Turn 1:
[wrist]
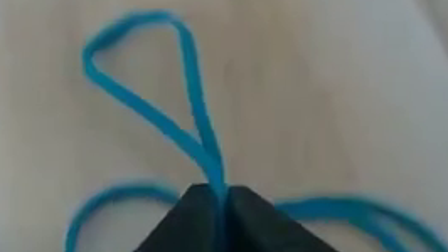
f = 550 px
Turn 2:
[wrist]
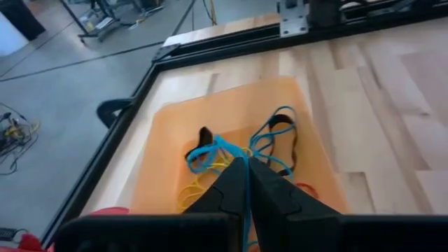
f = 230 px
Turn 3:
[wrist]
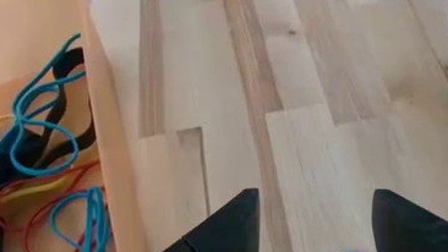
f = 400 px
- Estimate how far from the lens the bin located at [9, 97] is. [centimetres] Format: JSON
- {"result_cm": 32.1}
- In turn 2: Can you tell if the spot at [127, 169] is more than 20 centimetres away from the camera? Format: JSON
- {"result": true}
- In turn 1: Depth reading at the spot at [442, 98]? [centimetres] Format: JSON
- {"result_cm": 15.9}
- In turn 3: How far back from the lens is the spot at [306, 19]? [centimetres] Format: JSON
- {"result_cm": 31.8}
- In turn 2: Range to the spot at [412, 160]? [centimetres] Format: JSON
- {"result_cm": 23.0}
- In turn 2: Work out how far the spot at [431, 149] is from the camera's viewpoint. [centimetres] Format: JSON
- {"result_cm": 23.2}
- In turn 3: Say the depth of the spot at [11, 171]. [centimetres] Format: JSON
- {"result_cm": 25.4}
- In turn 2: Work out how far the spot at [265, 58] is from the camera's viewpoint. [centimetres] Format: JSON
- {"result_cm": 43.7}
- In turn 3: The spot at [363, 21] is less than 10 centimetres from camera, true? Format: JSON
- {"result": false}
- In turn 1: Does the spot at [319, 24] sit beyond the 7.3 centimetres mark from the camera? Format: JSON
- {"result": true}
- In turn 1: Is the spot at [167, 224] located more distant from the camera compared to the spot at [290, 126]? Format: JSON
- {"result": false}
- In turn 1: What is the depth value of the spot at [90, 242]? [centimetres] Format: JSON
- {"result_cm": 11.9}
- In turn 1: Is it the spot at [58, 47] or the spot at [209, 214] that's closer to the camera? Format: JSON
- {"result": "spot at [209, 214]"}
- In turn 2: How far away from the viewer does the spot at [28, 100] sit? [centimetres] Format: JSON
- {"result_cm": 295.0}
